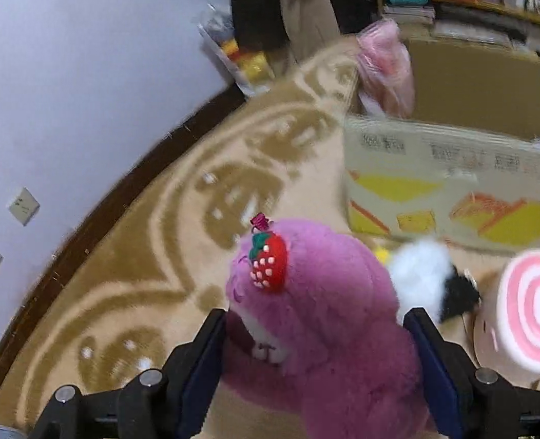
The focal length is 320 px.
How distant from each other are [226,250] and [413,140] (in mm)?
179

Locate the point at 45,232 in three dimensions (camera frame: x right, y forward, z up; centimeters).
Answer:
(-73.7, 84.2, -3.4)

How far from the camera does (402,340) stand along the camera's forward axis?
0.292 feet

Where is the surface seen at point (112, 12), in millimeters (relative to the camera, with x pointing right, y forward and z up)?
(-533, 764, 656)

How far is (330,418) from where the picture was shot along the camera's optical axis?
0.264 ft

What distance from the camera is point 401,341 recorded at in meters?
0.088

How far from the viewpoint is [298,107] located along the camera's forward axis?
0.397 m

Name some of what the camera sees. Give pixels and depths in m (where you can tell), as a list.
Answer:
- pink swirl roll plush [536,308]: 0.122 m
- purple fluffy plush [338,287]: 0.089 m
- wall [66,51]

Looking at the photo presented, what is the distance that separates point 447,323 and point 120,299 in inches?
10.59

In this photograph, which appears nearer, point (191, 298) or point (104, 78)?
point (191, 298)

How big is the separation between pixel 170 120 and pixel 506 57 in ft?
3.761

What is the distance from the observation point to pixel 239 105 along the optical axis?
53.25 inches

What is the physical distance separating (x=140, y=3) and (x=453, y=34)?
111.0cm

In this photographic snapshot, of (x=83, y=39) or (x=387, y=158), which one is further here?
(x=83, y=39)

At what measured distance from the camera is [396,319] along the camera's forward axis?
0.097 meters

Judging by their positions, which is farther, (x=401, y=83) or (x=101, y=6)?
(x=101, y=6)

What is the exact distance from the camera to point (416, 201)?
0.191 meters

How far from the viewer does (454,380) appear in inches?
2.54
